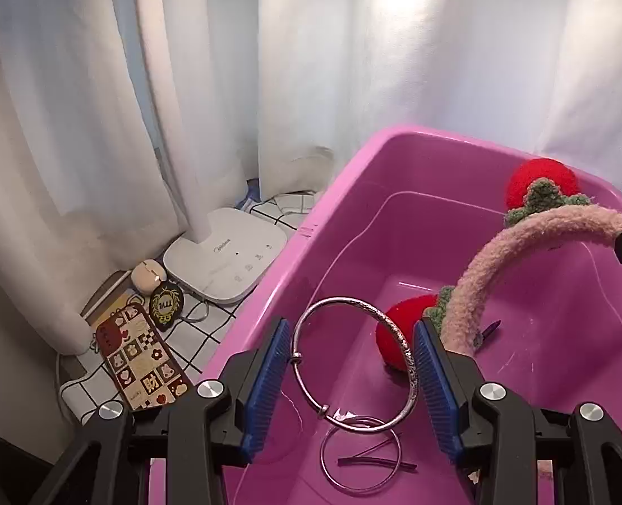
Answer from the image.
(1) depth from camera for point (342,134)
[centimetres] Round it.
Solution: 44
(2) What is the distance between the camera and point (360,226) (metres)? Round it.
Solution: 0.28
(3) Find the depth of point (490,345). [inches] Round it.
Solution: 13
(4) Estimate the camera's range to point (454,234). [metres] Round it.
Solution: 0.34
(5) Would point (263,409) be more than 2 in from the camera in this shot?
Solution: Yes.
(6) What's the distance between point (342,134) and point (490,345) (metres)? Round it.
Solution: 0.32
